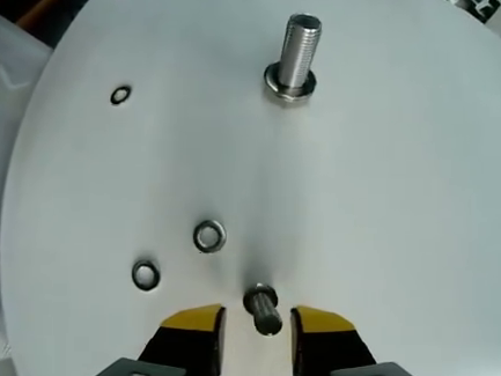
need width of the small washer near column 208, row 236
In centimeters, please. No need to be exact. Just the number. 2
